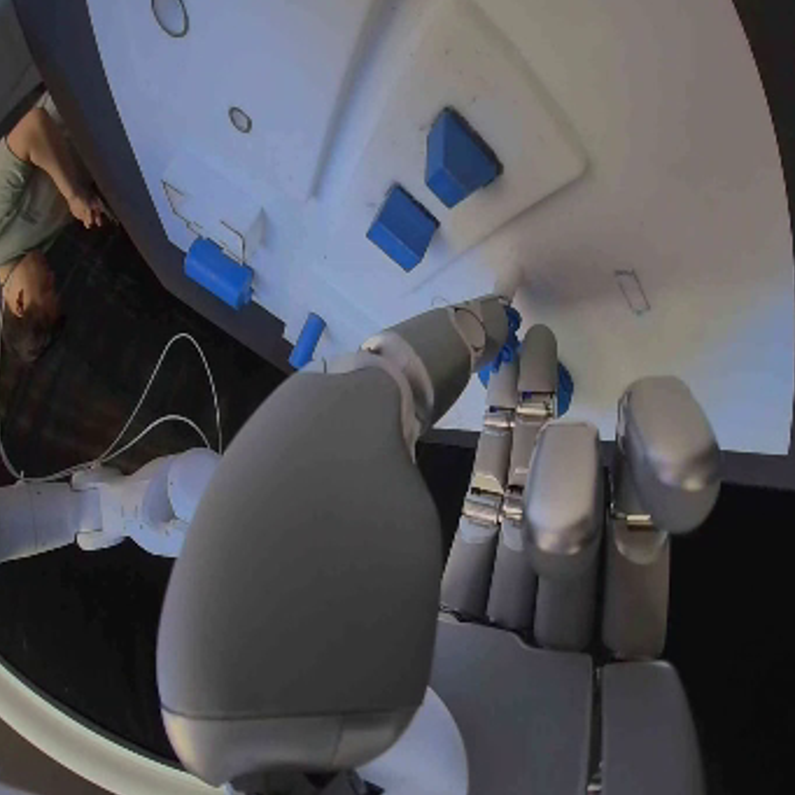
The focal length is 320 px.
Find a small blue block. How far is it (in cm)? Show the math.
Pixel: (402, 227)
Edges: (380, 208), (425, 249)
Size in pixels = sqrt((425 - 380)**2 + (249 - 208)**2) = 61 px
Real size ~ 2.1 cm
Depth = focal length * real size / size in pixels = 320 * 2.1 / 61 = 11.0 cm
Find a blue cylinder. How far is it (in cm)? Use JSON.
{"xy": [304, 348], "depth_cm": 24.4}
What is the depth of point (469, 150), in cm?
7.6
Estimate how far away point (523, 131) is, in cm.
7.0
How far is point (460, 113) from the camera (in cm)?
7.2
